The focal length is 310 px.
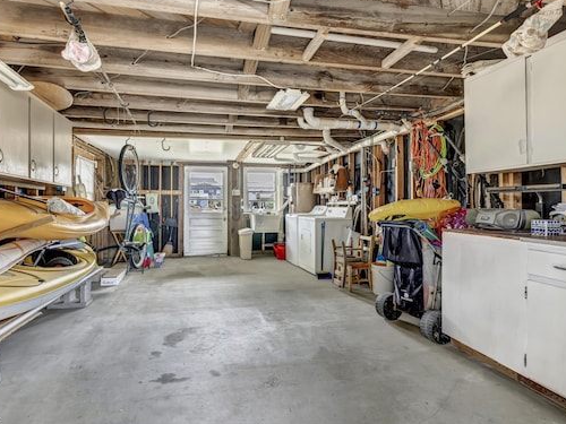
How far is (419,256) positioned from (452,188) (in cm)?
124

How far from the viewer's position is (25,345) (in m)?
2.46

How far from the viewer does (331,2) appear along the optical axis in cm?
186

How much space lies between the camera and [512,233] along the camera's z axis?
2356mm

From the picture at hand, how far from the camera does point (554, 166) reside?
7.88ft

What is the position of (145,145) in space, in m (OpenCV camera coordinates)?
(-2.55, -1.23, 5.38)

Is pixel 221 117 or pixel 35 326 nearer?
pixel 35 326

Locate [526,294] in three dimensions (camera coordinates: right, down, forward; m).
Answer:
(1.52, 0.52, 2.09)

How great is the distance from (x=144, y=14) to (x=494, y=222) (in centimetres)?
298

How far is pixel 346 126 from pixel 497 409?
302cm

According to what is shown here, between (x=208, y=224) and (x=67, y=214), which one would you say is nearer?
(x=67, y=214)

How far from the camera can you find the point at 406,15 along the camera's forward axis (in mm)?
2014

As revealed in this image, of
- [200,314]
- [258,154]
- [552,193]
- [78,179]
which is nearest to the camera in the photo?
[552,193]

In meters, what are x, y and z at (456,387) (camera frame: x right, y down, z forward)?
(1.13, 1.16, 2.16)

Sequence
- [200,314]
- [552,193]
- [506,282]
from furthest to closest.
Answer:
1. [200,314]
2. [552,193]
3. [506,282]

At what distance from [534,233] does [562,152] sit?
56 centimetres

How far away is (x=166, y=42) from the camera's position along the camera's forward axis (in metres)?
2.02

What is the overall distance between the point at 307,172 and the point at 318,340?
17.8ft

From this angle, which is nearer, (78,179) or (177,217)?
(78,179)

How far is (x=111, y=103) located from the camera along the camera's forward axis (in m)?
3.18

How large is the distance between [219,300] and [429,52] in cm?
341

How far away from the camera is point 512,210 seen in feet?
8.11

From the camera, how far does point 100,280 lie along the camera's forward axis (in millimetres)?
4474
